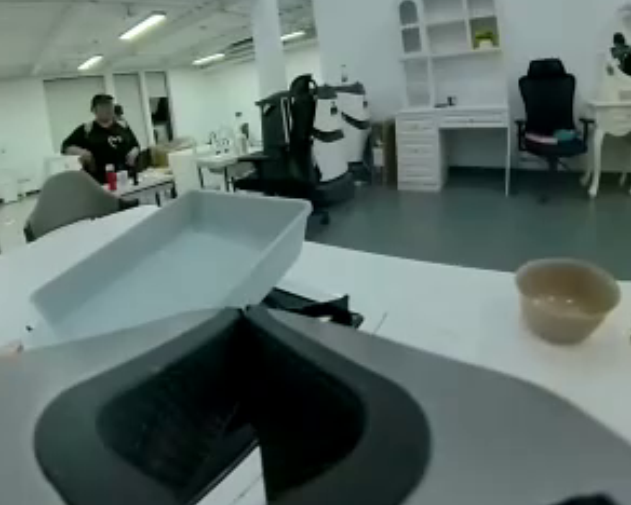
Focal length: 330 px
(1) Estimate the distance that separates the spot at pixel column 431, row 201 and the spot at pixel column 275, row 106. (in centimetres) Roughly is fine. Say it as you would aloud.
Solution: one hundred sixty centimetres
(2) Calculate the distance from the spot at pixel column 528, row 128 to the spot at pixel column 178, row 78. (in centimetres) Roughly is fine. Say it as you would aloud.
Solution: six hundred five centimetres
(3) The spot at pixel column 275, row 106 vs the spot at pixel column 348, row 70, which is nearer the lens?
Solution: the spot at pixel column 275, row 106
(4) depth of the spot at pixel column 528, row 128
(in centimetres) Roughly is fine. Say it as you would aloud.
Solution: two hundred sixty-two centimetres
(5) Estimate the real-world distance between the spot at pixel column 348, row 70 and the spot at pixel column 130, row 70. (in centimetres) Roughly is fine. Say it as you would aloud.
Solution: four hundred seventy-four centimetres
